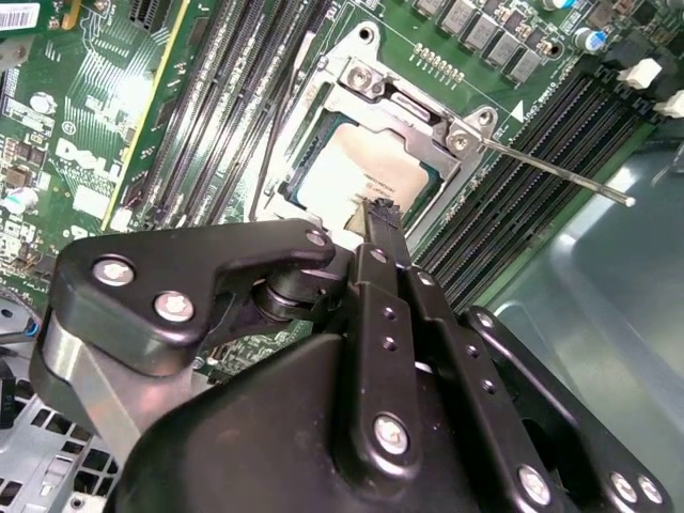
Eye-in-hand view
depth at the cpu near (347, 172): 0.168m
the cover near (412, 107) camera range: 0.159m
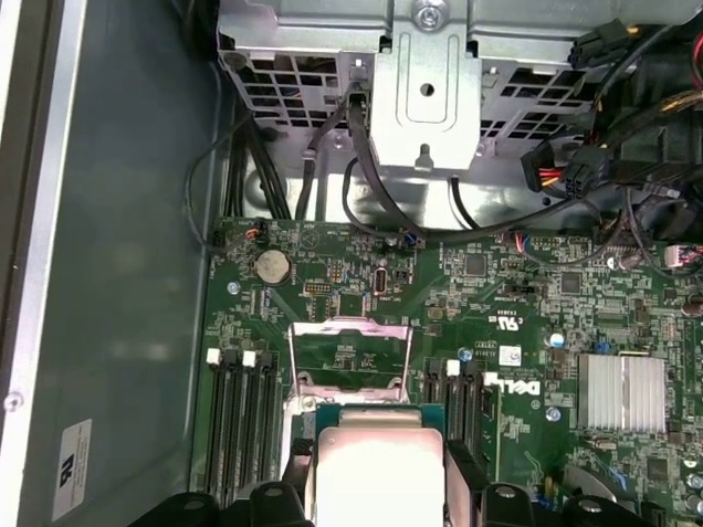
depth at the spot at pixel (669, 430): 0.252m
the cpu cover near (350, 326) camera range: 0.257m
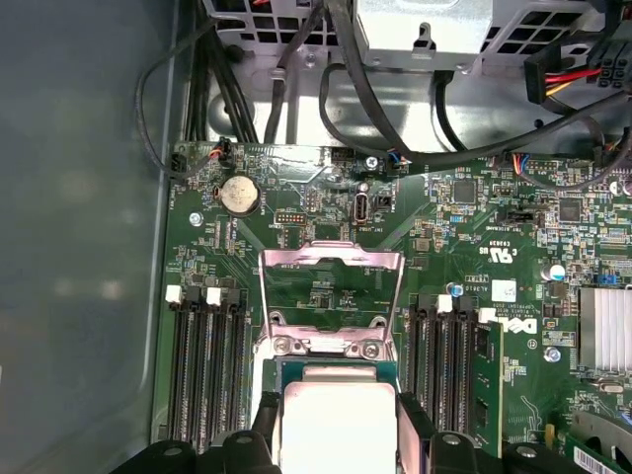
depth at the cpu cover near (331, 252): 0.160m
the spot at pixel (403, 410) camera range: 0.134m
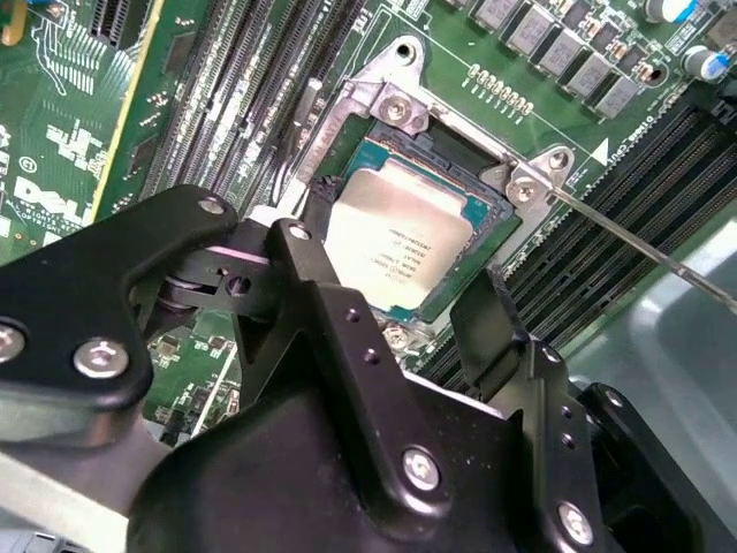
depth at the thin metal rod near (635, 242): 0.108m
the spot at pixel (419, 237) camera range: 0.145m
